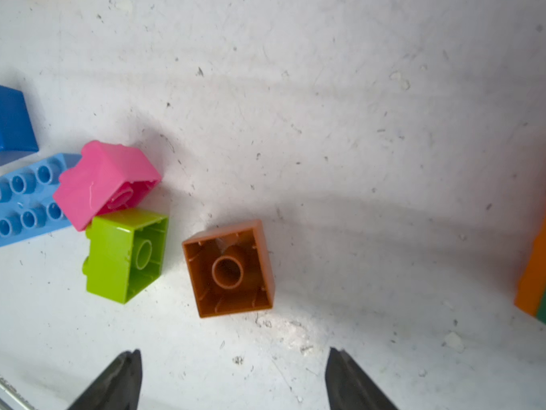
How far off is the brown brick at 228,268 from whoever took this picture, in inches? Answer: 4.6
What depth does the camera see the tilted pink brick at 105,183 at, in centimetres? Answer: 9.8
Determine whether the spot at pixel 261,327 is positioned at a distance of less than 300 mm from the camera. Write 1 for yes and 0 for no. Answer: 1
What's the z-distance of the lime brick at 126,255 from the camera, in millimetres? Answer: 101
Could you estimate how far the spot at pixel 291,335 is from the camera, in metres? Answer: 0.131
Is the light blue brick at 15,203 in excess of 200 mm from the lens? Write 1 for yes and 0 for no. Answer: 0
